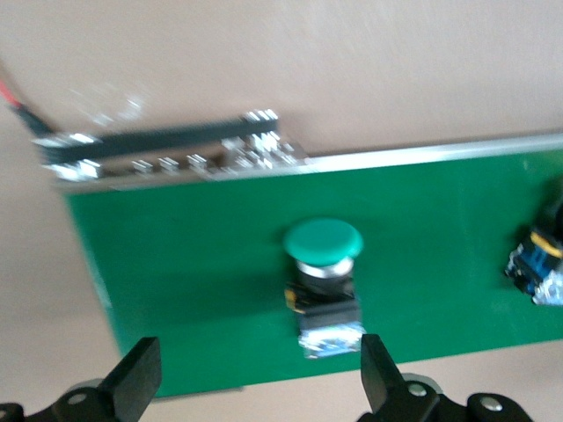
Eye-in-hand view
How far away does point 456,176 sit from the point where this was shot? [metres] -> Approx. 0.192 metres
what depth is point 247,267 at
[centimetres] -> Approx. 20.0 centimetres
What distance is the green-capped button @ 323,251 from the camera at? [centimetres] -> Approx. 18.6 centimetres
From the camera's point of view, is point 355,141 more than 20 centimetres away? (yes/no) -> Yes
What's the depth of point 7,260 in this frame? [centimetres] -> Approx. 25.7 centimetres
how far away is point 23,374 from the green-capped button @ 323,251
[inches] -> Approx. 11.9 inches
